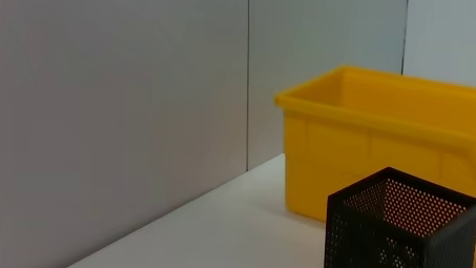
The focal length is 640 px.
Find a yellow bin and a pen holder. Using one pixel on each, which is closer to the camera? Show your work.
Yellow bin: pixel (409, 132), depth ~ 51.9 cm
Pen holder: pixel (398, 248), depth ~ 37.6 cm
Depths: 37.6 < 51.9
Closer: pen holder
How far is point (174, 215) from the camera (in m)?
0.616
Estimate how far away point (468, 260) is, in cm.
41.5
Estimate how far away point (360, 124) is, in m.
0.543
